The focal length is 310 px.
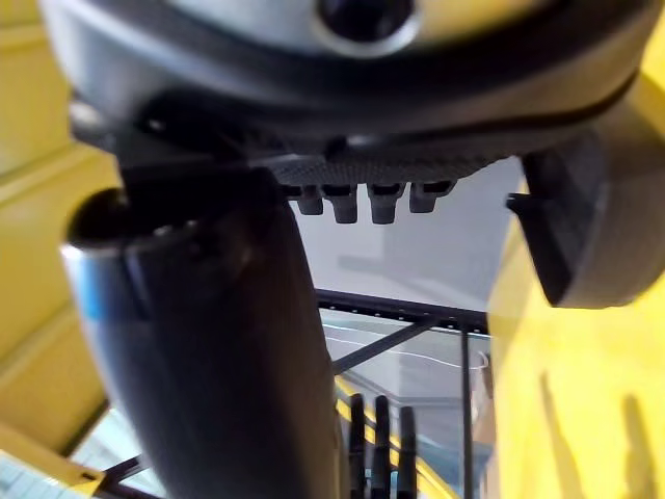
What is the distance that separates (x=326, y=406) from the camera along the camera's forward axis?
74 millimetres

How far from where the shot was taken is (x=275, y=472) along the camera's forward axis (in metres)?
0.06

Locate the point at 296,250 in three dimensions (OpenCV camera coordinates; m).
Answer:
(-0.009, -0.002, 0.068)

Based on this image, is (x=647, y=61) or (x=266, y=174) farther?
(x=647, y=61)

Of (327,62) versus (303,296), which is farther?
(303,296)

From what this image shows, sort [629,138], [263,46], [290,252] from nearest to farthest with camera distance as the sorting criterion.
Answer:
[263,46]
[290,252]
[629,138]

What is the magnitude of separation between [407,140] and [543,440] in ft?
1.15

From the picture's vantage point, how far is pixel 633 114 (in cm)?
13.1

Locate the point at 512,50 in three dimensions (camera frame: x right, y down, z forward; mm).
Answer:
(24, -29, 43)

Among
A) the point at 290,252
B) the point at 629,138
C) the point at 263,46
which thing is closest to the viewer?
the point at 263,46

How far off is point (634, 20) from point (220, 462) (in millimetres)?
99

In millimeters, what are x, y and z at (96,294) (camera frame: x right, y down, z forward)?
(-35, 5, 46)

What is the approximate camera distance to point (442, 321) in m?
0.69

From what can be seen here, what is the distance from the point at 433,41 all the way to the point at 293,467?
79 millimetres

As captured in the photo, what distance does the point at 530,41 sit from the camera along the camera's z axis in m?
0.04

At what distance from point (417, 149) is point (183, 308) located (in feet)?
0.16

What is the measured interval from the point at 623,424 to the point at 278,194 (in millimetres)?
247

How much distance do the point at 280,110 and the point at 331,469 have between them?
8.2cm

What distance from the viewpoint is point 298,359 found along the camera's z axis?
6.4 cm

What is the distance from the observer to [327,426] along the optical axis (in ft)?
0.24

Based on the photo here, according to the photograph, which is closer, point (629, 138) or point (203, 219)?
point (203, 219)

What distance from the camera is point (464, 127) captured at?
5.3 cm

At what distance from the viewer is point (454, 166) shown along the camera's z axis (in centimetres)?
6.7
